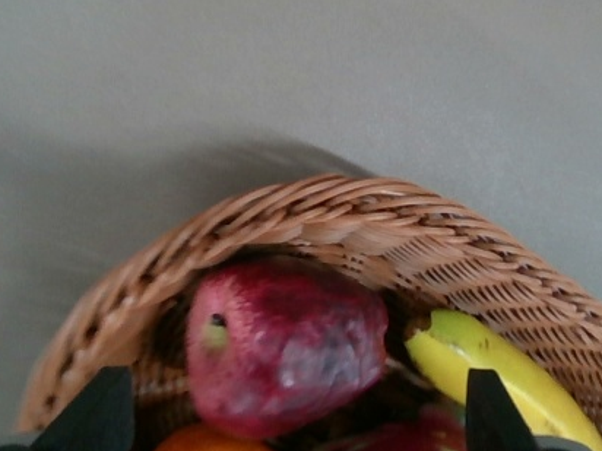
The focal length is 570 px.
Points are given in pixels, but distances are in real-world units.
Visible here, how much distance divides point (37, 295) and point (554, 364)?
0.862ft

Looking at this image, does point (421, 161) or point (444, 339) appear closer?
point (444, 339)

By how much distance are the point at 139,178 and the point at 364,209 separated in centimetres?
10.5

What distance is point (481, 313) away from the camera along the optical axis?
298 mm

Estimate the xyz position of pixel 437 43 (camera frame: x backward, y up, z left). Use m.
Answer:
(-0.274, 0.091, -0.068)

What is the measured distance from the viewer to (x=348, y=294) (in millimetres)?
229

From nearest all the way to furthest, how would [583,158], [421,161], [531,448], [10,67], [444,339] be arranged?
[531,448]
[10,67]
[444,339]
[421,161]
[583,158]

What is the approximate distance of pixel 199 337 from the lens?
226 millimetres

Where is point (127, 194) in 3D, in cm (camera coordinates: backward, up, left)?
(-25.9, 1.4, 7.7)

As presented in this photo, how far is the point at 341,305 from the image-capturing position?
222 millimetres

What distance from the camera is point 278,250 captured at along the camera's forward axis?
0.258m

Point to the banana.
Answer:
(506,372)

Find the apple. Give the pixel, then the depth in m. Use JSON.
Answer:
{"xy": [284, 342], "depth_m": 0.210}

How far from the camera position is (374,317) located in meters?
0.233

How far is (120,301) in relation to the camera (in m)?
0.210

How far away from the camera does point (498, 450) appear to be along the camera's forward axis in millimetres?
120

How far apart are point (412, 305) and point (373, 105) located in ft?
0.336

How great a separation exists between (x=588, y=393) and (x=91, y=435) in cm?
27.1

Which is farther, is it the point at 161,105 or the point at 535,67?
the point at 535,67
